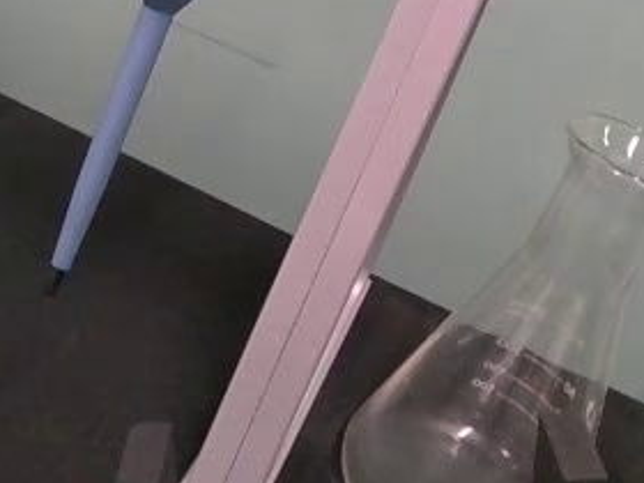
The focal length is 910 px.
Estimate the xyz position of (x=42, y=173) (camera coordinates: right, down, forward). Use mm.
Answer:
(-133, -32, 426)

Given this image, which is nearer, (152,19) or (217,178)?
(152,19)

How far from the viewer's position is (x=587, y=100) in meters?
0.632

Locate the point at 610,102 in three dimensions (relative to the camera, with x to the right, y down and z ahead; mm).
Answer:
(201, -97, 628)

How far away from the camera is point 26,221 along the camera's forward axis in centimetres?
39.2

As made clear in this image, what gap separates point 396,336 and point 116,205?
0.470 ft

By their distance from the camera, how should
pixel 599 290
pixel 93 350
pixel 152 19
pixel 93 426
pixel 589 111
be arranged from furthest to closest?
1. pixel 589 111
2. pixel 93 350
3. pixel 93 426
4. pixel 599 290
5. pixel 152 19

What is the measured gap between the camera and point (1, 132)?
44.2 centimetres

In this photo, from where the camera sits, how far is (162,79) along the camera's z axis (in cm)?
75.0

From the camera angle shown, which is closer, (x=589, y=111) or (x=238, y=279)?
(x=238, y=279)

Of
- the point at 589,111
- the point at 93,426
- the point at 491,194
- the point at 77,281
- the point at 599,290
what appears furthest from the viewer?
the point at 491,194

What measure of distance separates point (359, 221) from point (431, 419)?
0.072 meters

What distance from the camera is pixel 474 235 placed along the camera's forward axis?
70.2 centimetres

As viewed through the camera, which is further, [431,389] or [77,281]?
[77,281]

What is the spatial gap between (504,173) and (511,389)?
0.419 meters

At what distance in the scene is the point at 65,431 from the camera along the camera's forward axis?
0.307 meters

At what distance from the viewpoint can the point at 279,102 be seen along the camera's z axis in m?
0.725

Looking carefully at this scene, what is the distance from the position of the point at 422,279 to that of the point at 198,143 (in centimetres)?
21.8

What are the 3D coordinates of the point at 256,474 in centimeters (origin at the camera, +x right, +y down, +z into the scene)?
(-2.0, 6.8, 27.7)

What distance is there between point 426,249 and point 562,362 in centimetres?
44.9

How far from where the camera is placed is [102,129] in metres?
0.251

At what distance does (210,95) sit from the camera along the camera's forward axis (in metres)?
0.742

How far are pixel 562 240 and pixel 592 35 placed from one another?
390 millimetres
